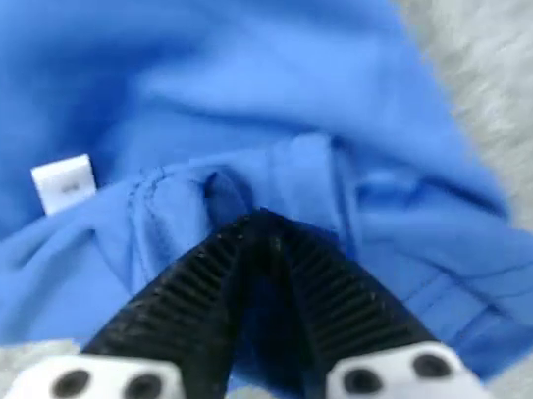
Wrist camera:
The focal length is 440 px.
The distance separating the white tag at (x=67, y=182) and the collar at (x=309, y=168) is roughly 7.3 cm.
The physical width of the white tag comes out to 1.8 cm.
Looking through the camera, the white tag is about 13.5 cm away.
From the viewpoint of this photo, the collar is 12.8 cm away.
